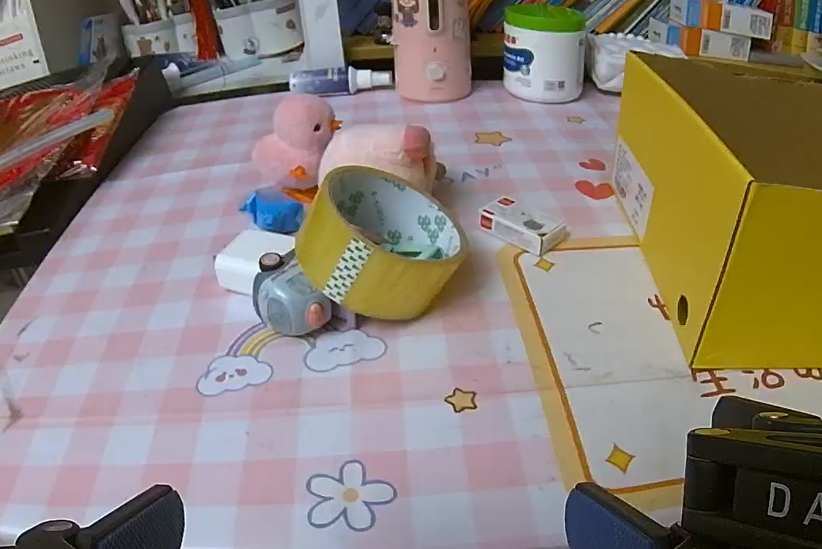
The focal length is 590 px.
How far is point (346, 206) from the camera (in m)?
0.36
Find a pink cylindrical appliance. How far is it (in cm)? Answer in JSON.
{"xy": [427, 30], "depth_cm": 55.8}
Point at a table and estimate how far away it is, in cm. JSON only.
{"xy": [232, 433], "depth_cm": 29.6}
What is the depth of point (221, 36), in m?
0.80
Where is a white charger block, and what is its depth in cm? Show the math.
Location: (241, 261)
Opposite edges: (221, 287), (271, 232)
Apparent span = √((271 - 221)² + (287 - 232)²) = 74 px
Real span ≈ 4.8 cm
Depth = focal length · real span / apparent span = 590 · 4.8 / 74 = 38.3 cm
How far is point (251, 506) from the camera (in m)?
0.26
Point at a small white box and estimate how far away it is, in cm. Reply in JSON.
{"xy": [521, 225], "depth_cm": 38.9}
